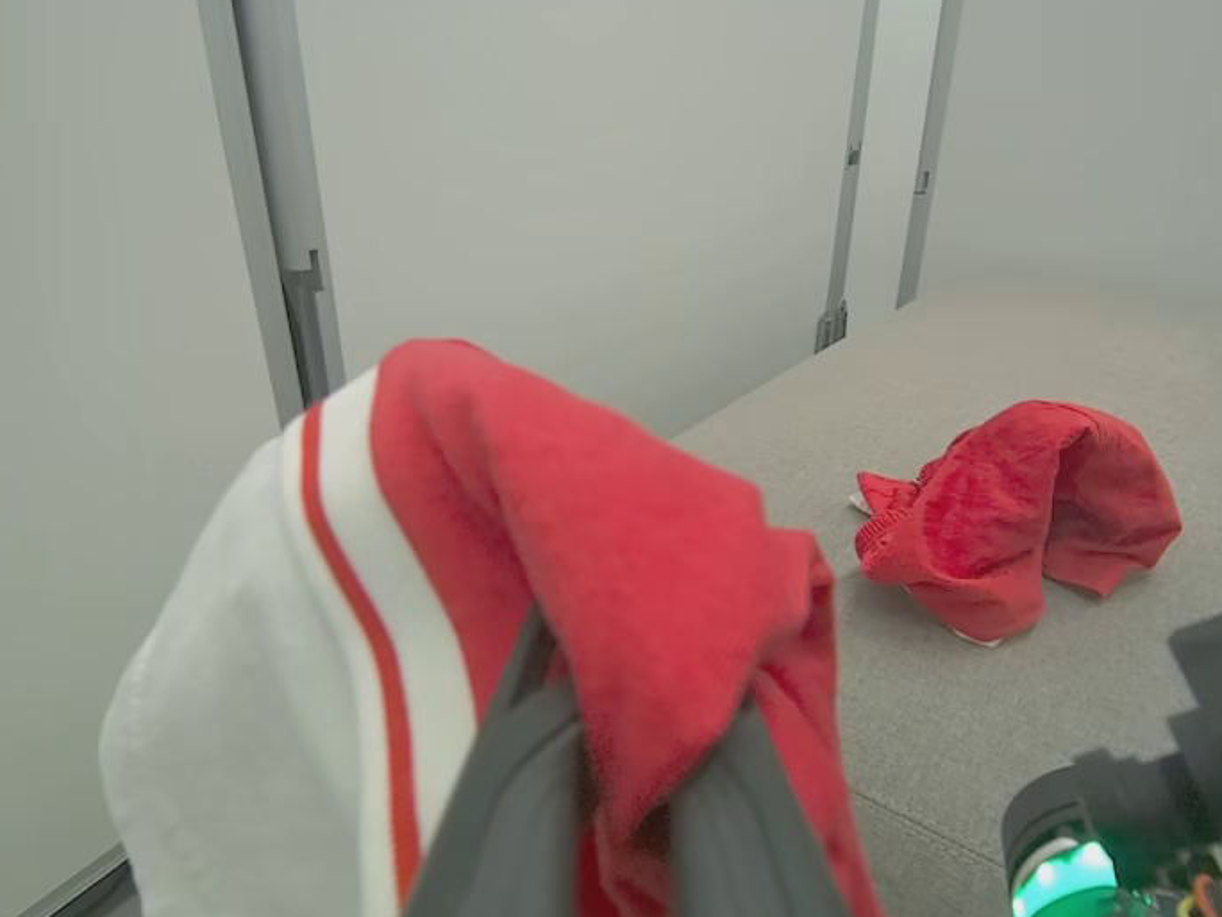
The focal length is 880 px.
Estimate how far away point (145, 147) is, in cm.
58.5
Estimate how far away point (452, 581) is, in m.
0.102
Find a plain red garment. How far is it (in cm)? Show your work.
Position in the image: (1042, 503)
Opposite edges: (878, 580), (1154, 458)
Size in pixels = √((1154 - 878)² + (580 - 458)²) = 302 px
Actual size ≈ 16.8 cm
Distance from the camera = focal length × actual size / size in pixels = 880 × 16.8 / 302 = 49.0 cm
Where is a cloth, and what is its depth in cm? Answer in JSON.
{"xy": [454, 497], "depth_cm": 10.1}
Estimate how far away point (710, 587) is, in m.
0.082
